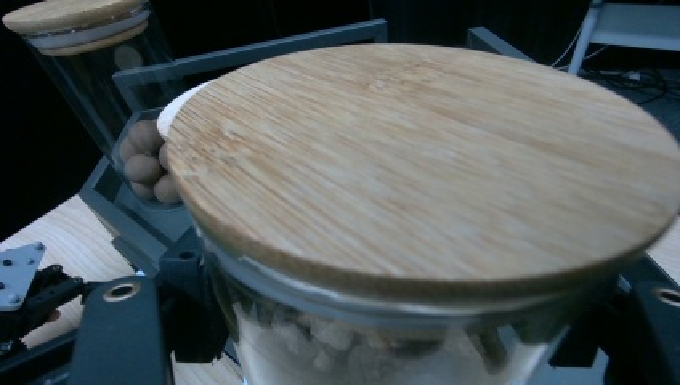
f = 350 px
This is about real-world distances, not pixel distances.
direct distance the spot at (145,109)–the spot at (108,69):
1.1 inches
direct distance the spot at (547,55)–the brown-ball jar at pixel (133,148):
77.6 inches
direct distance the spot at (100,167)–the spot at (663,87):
80.2 inches
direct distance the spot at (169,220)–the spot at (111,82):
3.6 inches
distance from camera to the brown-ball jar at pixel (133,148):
8.4 inches
